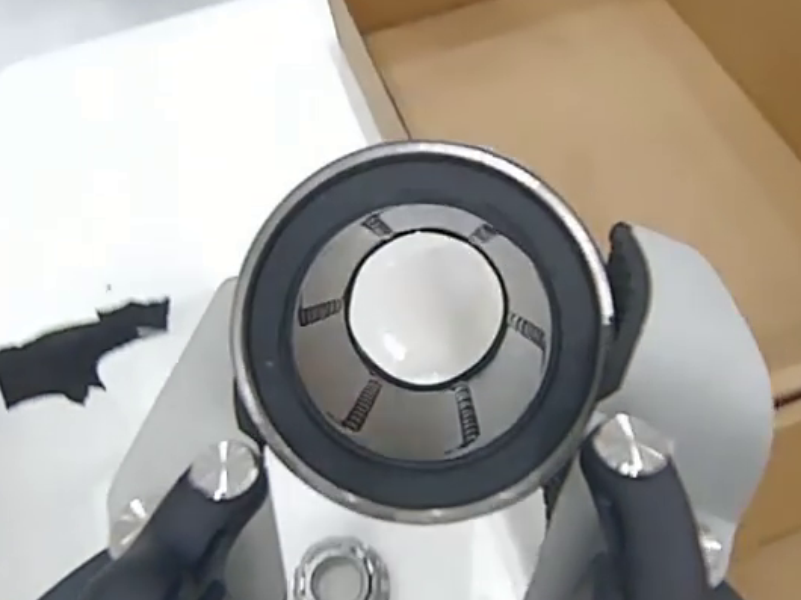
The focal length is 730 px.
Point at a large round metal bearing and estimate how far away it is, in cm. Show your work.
Pixel: (423, 300)
Edge pixels: (393, 519), (446, 145)
Size in the image = sqrt((446 - 393)^2 + (519 - 145)^2) = 378 px
Actual size: about 5.0 cm
Depth = focal length * actual size / size in the image = 730 * 5.0 / 378 = 9.7 cm
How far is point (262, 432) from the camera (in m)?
0.095
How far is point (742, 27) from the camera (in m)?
0.387
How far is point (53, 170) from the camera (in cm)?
41.5
